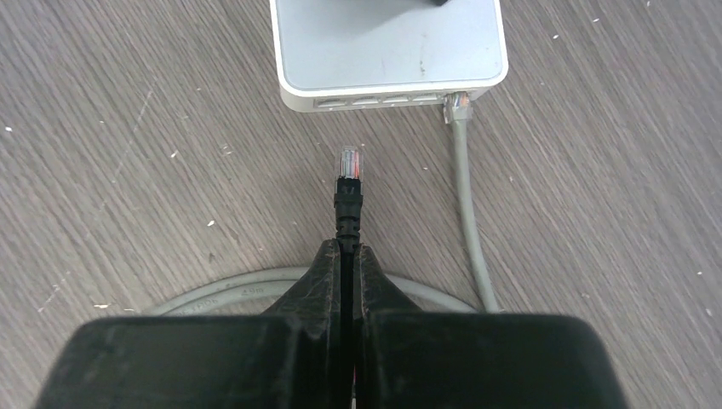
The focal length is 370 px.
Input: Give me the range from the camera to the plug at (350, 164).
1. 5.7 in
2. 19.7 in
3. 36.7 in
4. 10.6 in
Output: 1
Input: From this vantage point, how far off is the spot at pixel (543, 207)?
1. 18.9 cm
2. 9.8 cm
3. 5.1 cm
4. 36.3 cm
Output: 1
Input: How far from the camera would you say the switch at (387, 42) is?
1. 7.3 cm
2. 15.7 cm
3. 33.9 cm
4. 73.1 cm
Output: 2
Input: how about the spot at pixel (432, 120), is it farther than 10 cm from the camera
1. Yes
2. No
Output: 1
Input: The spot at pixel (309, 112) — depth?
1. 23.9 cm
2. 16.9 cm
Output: 2
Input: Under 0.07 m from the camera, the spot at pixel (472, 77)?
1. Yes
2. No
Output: 2
